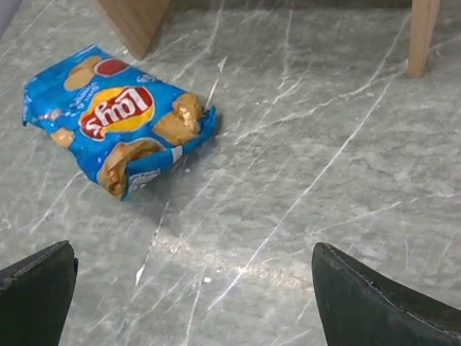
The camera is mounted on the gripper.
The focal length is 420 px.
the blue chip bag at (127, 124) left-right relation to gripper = left
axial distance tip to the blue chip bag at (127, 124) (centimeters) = 31.5
